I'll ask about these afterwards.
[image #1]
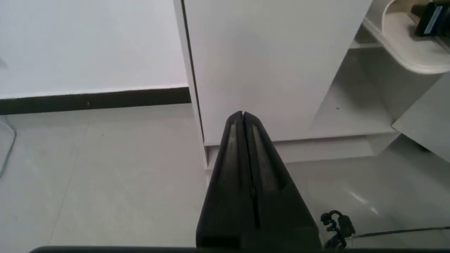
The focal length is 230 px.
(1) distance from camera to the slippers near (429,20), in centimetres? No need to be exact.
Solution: It's 28 centimetres away.
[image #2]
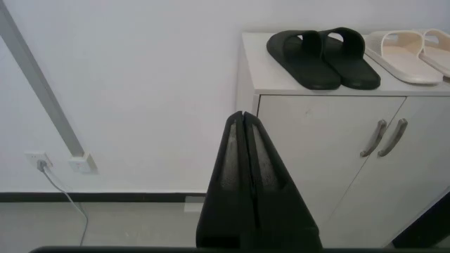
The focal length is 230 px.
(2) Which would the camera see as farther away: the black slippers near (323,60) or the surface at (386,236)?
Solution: The surface at (386,236) is farther.
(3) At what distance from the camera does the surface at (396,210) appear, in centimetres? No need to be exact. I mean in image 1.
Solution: It's about 51 centimetres away.
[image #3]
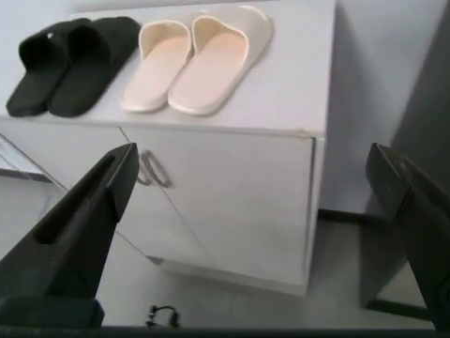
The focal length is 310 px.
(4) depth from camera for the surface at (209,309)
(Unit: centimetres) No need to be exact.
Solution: Depth: 86 centimetres.
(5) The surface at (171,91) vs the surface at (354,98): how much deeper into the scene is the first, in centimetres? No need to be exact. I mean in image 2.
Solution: That's about 27 centimetres.
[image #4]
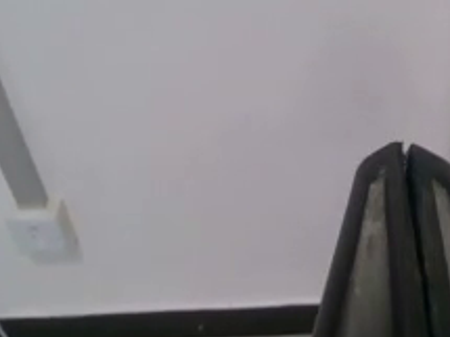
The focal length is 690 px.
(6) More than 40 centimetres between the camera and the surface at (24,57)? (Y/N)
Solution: Y.
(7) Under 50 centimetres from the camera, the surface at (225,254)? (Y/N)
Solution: N.
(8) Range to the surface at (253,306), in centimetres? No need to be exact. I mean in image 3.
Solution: Somewhere near 85 centimetres.
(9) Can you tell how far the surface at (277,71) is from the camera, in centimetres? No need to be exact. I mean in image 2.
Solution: The camera is 35 centimetres from the surface at (277,71).
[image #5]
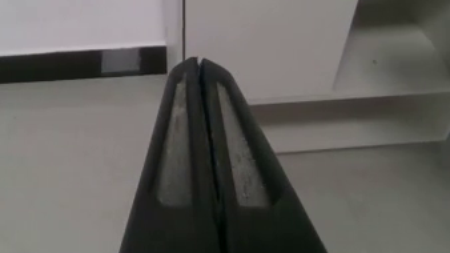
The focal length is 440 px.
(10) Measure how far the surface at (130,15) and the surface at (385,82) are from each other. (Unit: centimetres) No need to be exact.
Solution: ~42 centimetres
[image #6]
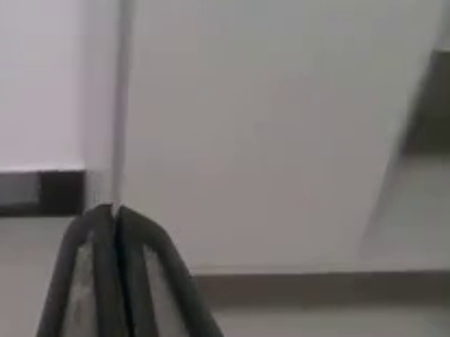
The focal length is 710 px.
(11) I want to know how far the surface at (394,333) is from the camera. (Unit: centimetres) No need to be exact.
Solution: Somewhere near 75 centimetres.
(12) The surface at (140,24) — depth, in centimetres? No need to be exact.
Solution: That's 47 centimetres.
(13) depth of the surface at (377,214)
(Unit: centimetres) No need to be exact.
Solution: The surface at (377,214) sits about 71 centimetres away.
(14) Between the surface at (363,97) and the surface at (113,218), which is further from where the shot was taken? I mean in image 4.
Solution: Farther: the surface at (113,218)
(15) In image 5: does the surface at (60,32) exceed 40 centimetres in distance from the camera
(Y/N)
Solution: Y.
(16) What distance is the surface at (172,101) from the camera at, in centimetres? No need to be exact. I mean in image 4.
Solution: Around 73 centimetres.
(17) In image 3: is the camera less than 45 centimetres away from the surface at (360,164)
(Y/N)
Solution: N.
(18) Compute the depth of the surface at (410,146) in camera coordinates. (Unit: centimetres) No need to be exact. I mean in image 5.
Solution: Depth: 78 centimetres.
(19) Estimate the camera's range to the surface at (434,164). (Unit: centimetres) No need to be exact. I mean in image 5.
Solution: About 75 centimetres from the camera.
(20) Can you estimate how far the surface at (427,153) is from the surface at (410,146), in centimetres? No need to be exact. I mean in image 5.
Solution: Just about 3 centimetres.
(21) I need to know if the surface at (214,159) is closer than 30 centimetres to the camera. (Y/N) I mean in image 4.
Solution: N.
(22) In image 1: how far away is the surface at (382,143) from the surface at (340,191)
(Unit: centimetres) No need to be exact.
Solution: I'd say 15 centimetres.
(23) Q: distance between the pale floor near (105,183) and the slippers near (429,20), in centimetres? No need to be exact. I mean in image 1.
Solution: Somewhere around 66 centimetres.
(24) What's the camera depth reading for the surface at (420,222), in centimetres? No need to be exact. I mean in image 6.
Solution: It's 71 centimetres away.
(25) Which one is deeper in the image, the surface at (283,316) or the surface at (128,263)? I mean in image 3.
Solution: The surface at (128,263) is farther.
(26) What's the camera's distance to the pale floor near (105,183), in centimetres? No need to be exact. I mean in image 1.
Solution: I'd estimate 55 centimetres.
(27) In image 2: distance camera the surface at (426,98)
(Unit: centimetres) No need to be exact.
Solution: Close to 33 centimetres.
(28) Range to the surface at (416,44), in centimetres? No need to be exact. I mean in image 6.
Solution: Estimated at 53 centimetres.
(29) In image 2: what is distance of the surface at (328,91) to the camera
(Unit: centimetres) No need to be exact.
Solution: Close to 32 centimetres.
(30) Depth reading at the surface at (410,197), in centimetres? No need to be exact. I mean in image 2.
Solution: 50 centimetres or so.
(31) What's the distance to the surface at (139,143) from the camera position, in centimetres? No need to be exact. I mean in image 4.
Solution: It's 77 centimetres away.
